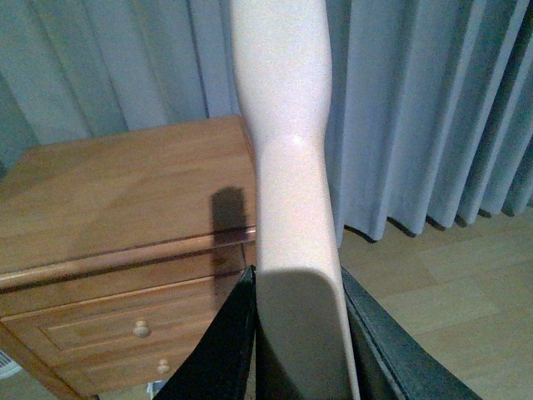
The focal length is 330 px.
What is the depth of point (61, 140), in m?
0.739
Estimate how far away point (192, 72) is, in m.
0.717
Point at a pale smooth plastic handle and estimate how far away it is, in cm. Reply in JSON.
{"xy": [280, 37], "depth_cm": 10.9}
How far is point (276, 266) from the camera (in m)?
0.084
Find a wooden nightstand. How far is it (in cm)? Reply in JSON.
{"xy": [128, 228], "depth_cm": 49.2}
